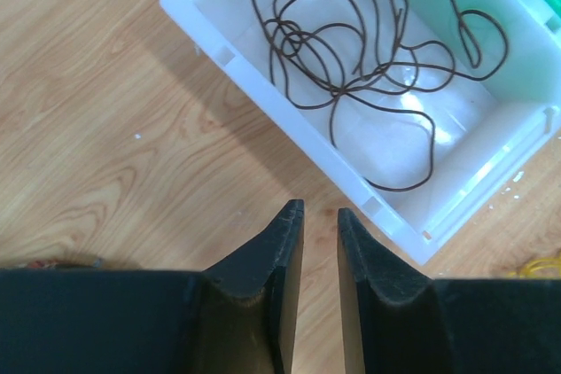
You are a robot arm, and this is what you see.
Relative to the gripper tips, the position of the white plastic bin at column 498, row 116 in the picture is higher.
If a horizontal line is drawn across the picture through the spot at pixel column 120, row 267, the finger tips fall above it.
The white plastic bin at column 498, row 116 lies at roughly 22.9 centimetres from the camera.
